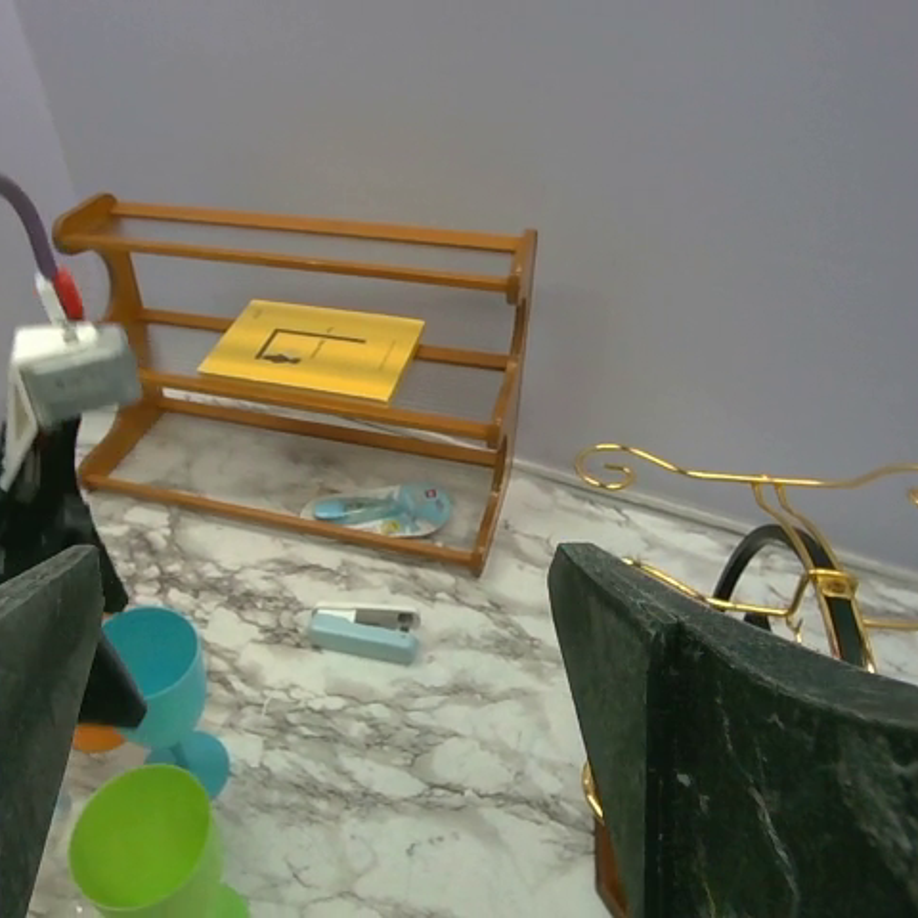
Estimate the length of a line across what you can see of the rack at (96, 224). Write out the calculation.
Actual span ≈ 33.2 cm
Opposite edges: (271, 525), (296, 216)
Span in the image = sqrt((296 - 271)^2 + (525 - 216)^2) = 310 px
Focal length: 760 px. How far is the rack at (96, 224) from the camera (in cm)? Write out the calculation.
Distance from the camera = focal length * actual span / span in the image = 760 * 33.2 / 310 = 81.4 cm
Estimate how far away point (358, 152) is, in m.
0.804
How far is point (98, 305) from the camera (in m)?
1.124
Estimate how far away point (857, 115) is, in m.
0.584
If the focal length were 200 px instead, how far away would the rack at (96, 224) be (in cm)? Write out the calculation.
Distance from the camera = focal length * actual span / span in the image = 200 * 33.2 / 310 = 21.4 cm
